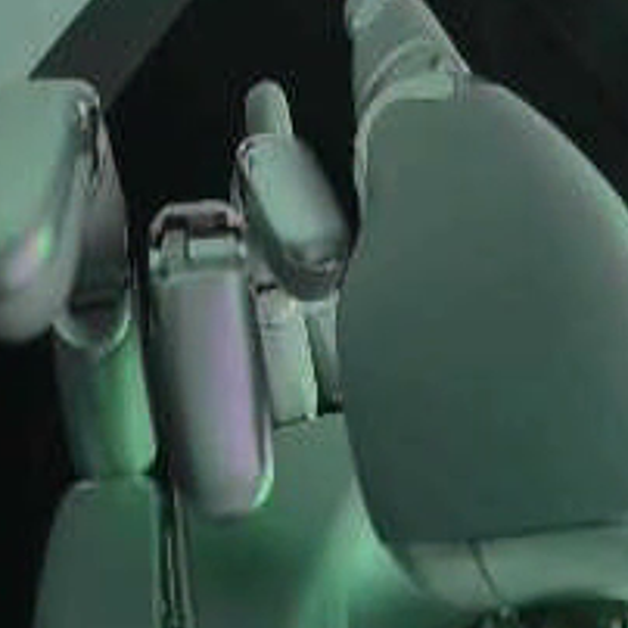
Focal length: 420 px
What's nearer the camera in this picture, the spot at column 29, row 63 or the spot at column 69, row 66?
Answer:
spot at column 29, row 63
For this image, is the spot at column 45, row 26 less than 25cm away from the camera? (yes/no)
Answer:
Yes.
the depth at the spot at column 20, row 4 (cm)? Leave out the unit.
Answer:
14
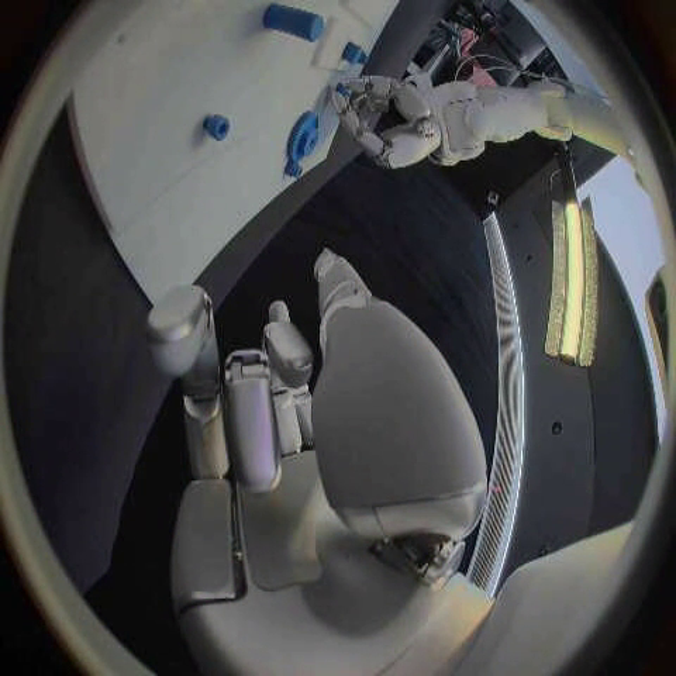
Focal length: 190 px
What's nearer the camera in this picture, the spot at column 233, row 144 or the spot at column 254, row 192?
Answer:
spot at column 233, row 144
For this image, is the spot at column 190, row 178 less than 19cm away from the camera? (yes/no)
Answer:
Yes.
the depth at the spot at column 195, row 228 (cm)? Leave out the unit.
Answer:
14
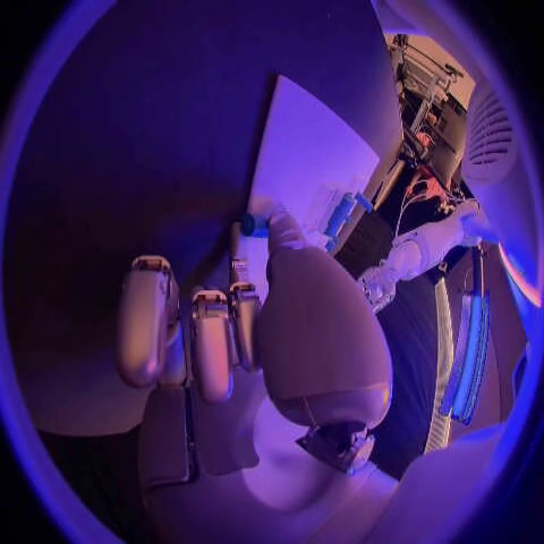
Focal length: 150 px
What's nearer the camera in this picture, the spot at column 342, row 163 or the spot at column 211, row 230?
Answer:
spot at column 211, row 230
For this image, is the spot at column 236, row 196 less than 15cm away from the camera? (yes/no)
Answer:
Yes.
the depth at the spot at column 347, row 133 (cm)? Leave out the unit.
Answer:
14
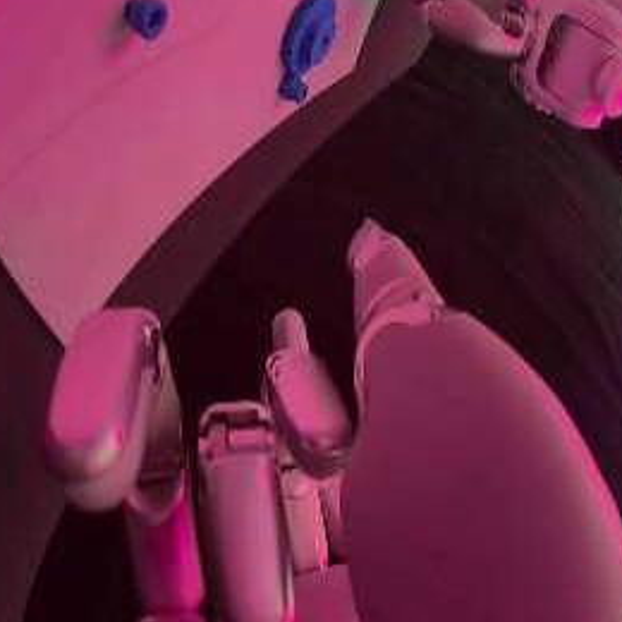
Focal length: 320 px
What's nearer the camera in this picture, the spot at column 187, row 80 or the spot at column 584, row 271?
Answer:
spot at column 187, row 80
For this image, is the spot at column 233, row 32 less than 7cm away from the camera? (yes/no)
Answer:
No.
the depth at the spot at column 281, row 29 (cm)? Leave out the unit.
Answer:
21
